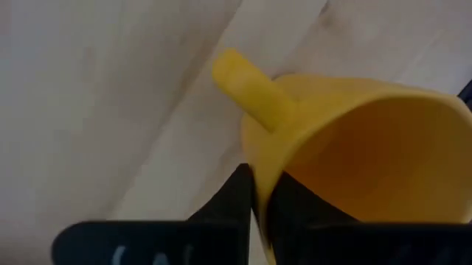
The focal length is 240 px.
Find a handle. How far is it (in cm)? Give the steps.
Pixel: (256, 93)
Edges: (239, 104), (264, 75)
Size in the image = √((264 − 239)² + (104 − 75)²) = 38 px
Physical size ≈ 1.3 cm
Depth = focal length × physical size ÷ size in the image = 240 × 1.3 ÷ 38 = 8.2 cm
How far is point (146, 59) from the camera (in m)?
0.148
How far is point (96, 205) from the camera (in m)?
0.174
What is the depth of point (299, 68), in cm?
17.2
